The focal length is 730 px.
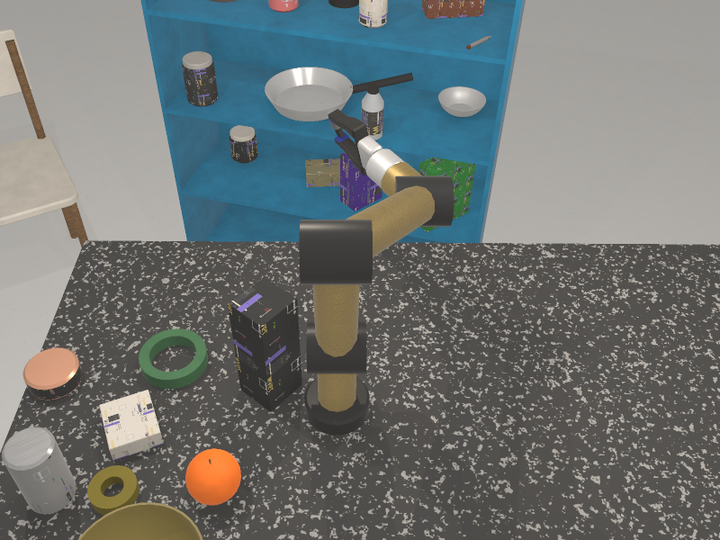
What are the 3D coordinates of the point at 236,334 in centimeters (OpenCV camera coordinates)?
(-18.3, 9.5, 107.2)

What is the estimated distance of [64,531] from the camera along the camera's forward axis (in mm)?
995

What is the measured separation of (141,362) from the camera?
1181mm

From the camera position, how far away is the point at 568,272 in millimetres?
1390

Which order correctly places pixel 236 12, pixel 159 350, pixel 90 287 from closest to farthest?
pixel 159 350 → pixel 90 287 → pixel 236 12

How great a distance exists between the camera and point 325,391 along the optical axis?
1.080 metres

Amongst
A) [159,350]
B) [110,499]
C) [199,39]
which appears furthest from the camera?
[199,39]

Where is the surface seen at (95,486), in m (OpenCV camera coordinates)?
(-0.373, 0.306, 1.024)

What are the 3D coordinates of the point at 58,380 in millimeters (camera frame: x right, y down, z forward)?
(-472, 173, 1138)

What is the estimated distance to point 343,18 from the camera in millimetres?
1765

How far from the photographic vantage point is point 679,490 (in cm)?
105.8

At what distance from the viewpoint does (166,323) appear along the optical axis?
127.6 cm

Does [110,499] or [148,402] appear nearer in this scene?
[110,499]

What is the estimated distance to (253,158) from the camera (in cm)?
226.7

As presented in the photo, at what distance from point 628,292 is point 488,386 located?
0.367 meters

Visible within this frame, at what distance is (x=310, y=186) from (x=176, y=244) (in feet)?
2.660

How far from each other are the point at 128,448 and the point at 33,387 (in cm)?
19.4

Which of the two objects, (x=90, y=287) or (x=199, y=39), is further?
(x=199, y=39)

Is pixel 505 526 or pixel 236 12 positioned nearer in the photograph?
pixel 505 526

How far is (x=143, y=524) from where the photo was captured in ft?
3.189

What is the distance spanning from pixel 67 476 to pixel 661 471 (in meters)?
0.856

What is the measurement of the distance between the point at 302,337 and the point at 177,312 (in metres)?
0.232

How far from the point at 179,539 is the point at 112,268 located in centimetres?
59.1
